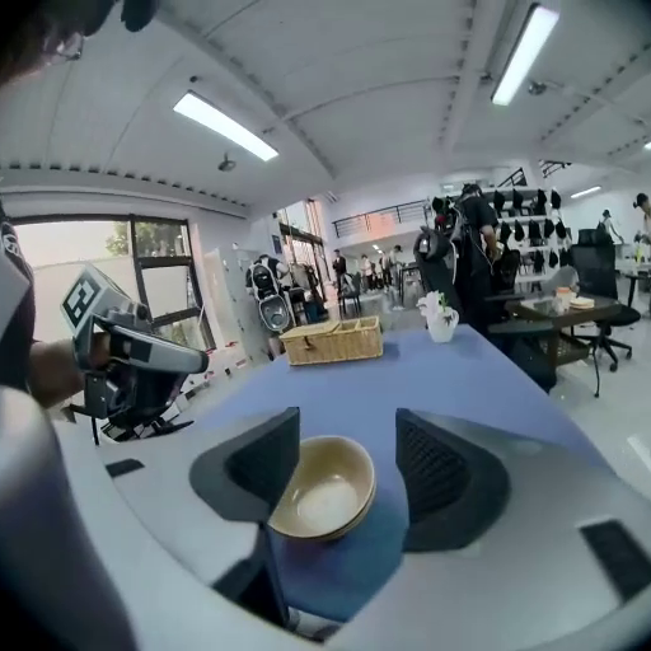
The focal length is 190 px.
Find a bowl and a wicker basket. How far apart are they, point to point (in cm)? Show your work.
Bowl: pixel (328, 493), depth ≈ 17.8 cm
Wicker basket: pixel (335, 340), depth ≈ 56.5 cm
Gap across the image ≈ 14.3 cm
Depth gap = 56.5 - 17.8 = 38.7 cm
Total distance = sqrt(gap across the image^2 + depth gap^2) = sqrt(14.3^2 + 38.7^2) = 41.3 cm
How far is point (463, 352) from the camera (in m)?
0.449
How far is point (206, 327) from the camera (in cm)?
266.7
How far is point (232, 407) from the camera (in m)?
0.411
